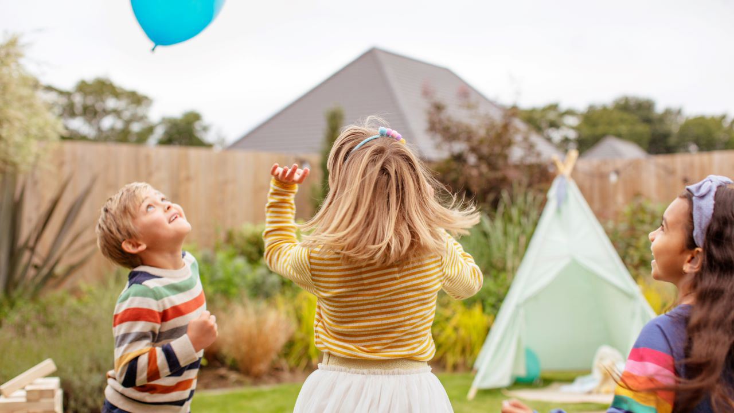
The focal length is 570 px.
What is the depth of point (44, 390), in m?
2.389
